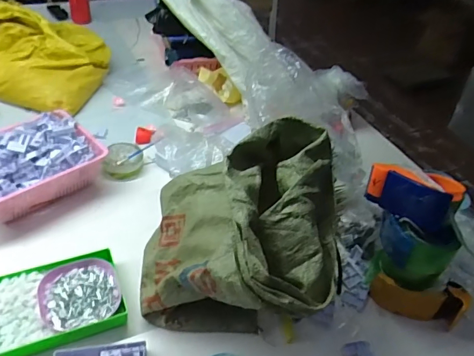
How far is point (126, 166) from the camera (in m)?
0.998
